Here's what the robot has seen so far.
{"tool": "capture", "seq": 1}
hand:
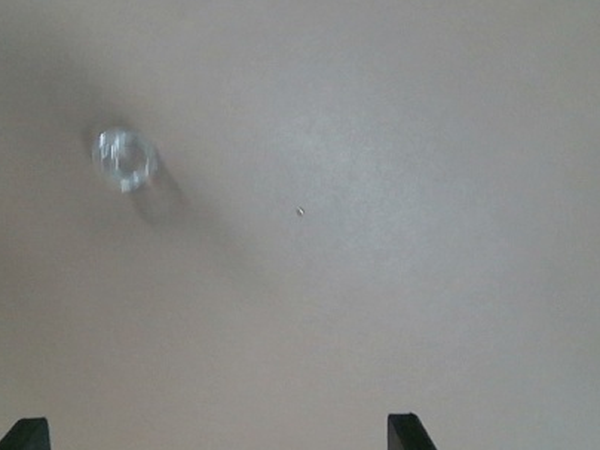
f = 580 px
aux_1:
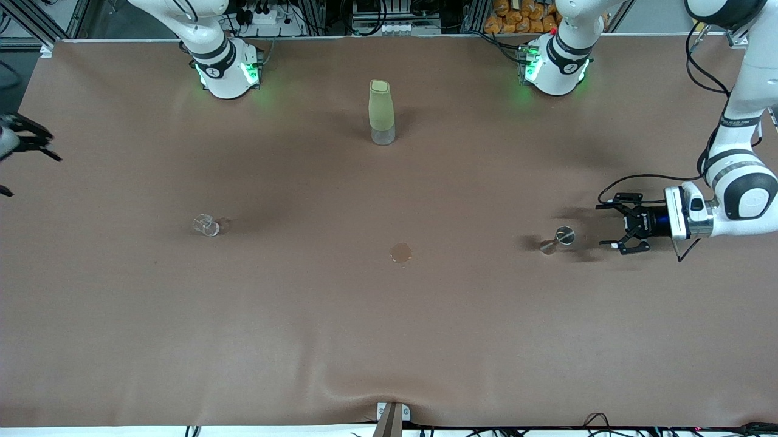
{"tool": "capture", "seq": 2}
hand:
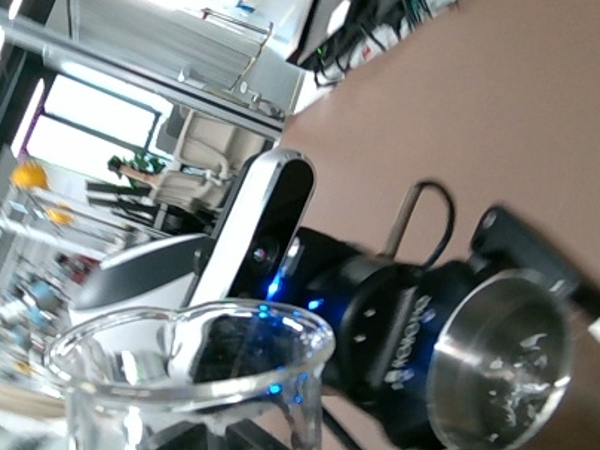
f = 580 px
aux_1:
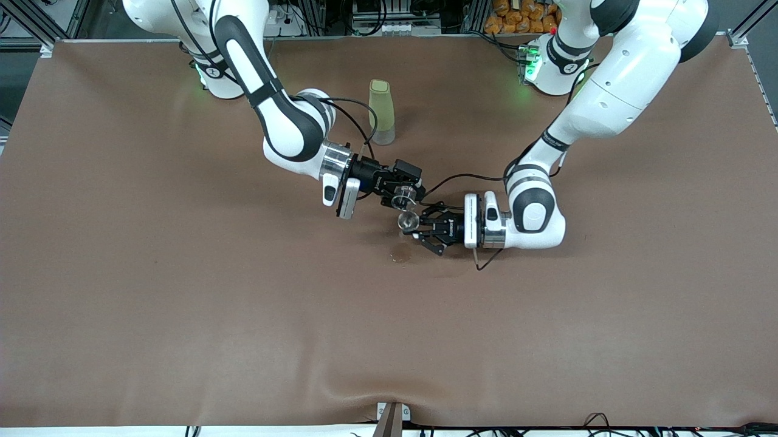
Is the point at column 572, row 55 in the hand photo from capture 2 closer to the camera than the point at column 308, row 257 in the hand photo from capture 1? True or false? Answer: True.
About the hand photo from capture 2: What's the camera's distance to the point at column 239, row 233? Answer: 22.5 cm.
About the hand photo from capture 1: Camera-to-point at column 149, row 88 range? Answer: 55.5 cm.
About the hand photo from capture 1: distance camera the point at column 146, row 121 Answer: 56.0 cm.
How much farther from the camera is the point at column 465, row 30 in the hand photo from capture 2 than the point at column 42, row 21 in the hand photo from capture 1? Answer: 14.0 cm.
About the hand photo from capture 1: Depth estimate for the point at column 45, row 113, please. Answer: 55.1 cm.
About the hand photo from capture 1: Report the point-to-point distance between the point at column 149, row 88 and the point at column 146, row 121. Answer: 3.2 cm.
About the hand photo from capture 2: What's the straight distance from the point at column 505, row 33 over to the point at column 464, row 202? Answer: 18.5 cm.
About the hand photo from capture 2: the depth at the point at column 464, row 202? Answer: 56.1 cm.
